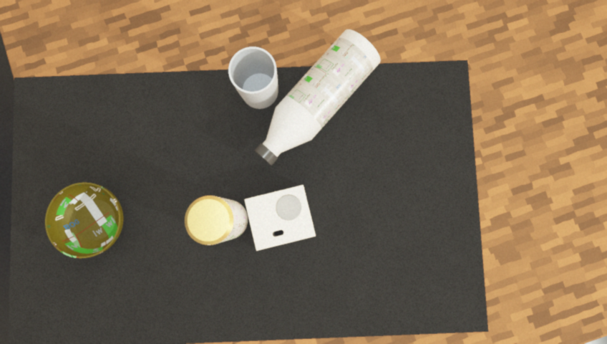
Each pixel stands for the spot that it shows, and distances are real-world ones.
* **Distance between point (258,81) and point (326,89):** 11 centimetres
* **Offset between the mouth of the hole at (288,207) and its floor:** 2 centimetres
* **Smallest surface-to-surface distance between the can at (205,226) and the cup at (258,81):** 13 centimetres
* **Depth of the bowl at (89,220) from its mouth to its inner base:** 4 centimetres
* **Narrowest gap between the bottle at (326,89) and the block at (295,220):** 3 centimetres
